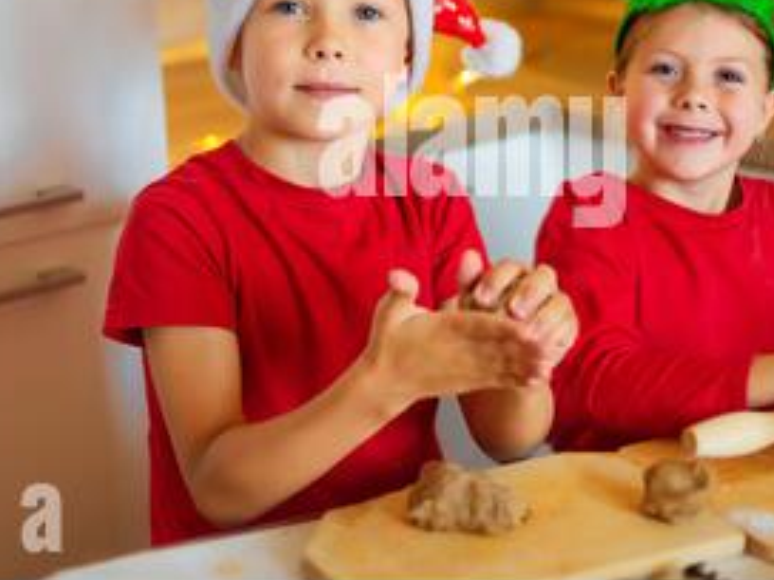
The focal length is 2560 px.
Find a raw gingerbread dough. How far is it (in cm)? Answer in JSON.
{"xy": [462, 501], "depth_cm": 202.6}
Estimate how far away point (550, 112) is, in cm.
358.2
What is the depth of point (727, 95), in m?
2.47
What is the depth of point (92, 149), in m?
2.98
